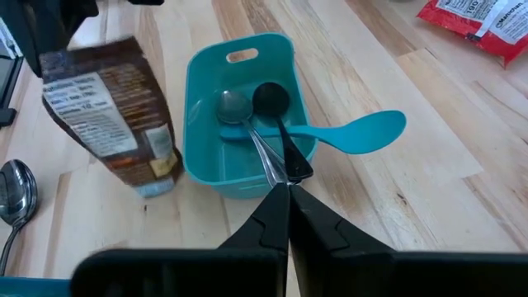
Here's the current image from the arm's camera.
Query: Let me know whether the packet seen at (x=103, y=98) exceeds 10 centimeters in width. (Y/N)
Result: N
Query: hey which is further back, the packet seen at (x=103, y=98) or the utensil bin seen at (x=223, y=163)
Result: the utensil bin
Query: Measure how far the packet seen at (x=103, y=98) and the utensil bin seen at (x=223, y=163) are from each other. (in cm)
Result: 12.1 centimeters
